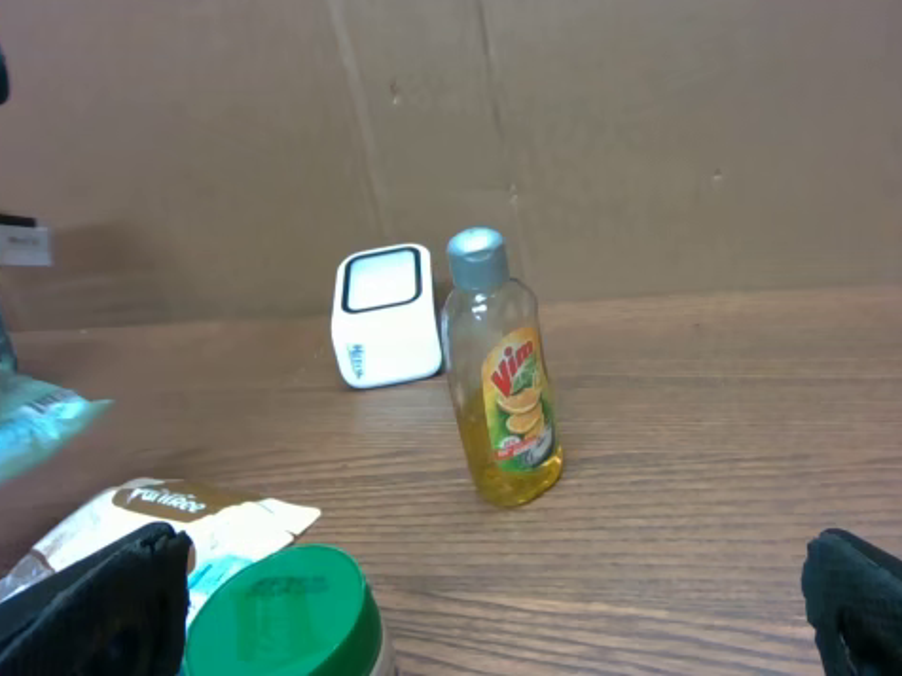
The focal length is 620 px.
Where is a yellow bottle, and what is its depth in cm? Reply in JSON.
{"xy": [503, 398], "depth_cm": 34.2}
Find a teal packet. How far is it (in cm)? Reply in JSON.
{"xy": [27, 413], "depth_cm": 34.8}
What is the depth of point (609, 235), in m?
0.60
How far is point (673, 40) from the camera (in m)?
0.51
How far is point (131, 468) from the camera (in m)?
0.48
